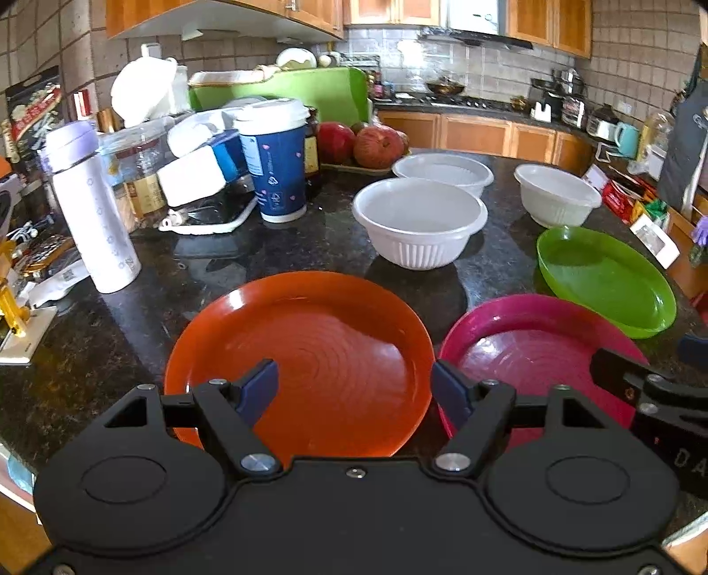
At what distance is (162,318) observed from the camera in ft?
0.901

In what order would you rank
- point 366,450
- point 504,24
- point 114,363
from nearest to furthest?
point 366,450 < point 114,363 < point 504,24

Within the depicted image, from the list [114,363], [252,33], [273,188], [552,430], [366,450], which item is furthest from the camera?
[252,33]

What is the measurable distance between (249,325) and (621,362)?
25.5 centimetres

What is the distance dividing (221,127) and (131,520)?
499mm

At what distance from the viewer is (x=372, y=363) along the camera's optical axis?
22.9cm

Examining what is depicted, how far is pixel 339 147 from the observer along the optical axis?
0.517 metres

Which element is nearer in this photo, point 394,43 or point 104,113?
point 104,113

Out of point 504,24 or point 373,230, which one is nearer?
point 373,230

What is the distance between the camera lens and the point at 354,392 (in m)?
0.212

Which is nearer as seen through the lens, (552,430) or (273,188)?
(552,430)

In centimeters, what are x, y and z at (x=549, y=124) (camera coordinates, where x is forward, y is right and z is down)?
(209.8, 155.8, -132.6)

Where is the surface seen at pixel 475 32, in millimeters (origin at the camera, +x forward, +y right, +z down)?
(1902, 944, -2033)

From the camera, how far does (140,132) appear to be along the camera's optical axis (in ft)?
1.121

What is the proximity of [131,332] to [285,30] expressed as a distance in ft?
5.785

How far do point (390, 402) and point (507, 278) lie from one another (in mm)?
187

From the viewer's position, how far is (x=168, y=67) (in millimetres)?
346

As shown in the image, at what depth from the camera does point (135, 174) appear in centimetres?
35.5

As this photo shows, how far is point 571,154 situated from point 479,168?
264.6 cm

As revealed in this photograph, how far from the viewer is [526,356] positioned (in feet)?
0.748

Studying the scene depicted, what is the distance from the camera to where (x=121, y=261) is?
0.994ft

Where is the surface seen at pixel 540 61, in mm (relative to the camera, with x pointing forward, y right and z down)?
(2201, 1729, -2143)

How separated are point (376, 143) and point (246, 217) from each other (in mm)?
241
